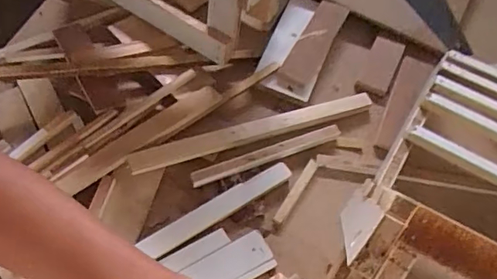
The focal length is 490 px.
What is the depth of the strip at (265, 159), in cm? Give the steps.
Endpoints: (192, 181), (339, 131)
Physical size ≈ 24.2 cm
Size in the image = √((339 - 192)² + (181 - 131)²) = 155 px
Distance from the camera = focal length × physical size / size in the image = 490 × 24.2 / 155 = 76.5 cm
